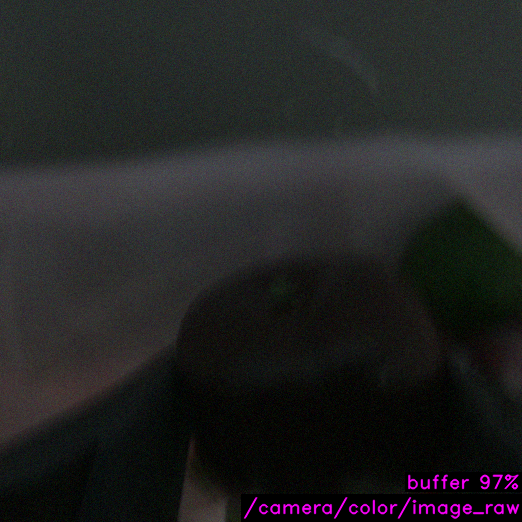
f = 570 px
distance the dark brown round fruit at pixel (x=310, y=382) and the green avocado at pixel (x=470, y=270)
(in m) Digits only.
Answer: 0.090
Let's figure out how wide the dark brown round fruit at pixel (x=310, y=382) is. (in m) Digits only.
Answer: 0.057
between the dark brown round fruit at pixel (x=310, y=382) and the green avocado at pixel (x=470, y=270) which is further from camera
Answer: green avocado
